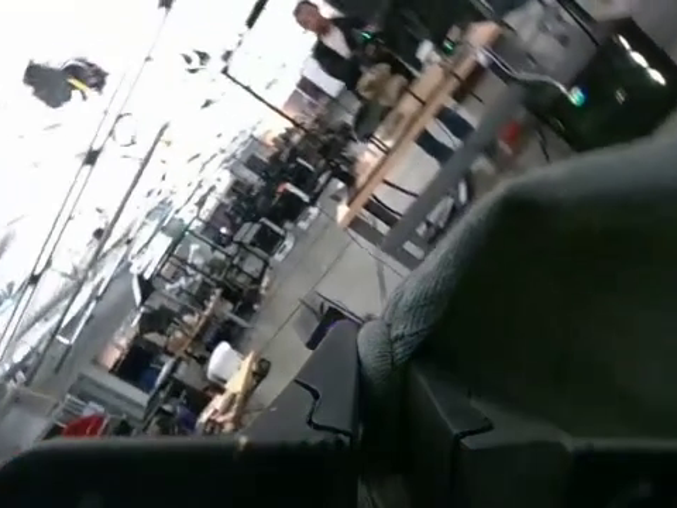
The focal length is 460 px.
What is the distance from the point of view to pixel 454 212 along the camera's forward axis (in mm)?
2739

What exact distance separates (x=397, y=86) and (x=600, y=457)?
2.516 meters

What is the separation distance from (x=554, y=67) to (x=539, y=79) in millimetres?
115

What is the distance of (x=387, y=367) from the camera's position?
0.088 metres

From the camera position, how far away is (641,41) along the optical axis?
76.22 inches

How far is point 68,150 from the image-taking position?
11.713ft

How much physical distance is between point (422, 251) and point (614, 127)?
3.924 feet

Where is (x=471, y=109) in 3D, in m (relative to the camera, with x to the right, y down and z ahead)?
(0.711, -0.774, 2.467)

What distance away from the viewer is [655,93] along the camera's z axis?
6.632ft

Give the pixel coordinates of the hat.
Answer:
[605,284]

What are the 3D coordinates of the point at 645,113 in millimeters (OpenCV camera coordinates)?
(1363, -625, 2055)

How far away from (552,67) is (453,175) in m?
0.678

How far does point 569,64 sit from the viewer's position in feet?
6.749

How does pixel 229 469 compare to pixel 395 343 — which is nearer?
pixel 229 469

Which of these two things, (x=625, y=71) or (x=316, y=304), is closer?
(x=625, y=71)

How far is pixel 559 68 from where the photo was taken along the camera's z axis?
82.65 inches

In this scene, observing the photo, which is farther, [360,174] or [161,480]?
[360,174]

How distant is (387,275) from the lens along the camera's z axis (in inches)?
146.14
